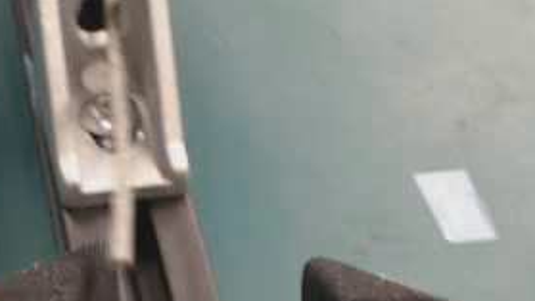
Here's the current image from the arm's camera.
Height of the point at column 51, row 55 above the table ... 2.1 inches
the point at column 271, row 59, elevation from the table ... 0.0 inches
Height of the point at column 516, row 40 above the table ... 0.0 inches
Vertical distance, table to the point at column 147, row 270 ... 1.3 inches
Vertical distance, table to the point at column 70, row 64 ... 1.8 inches
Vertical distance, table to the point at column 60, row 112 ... 1.8 inches
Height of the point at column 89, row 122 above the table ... 1.6 inches
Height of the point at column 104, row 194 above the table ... 1.5 inches
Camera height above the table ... 6.7 inches
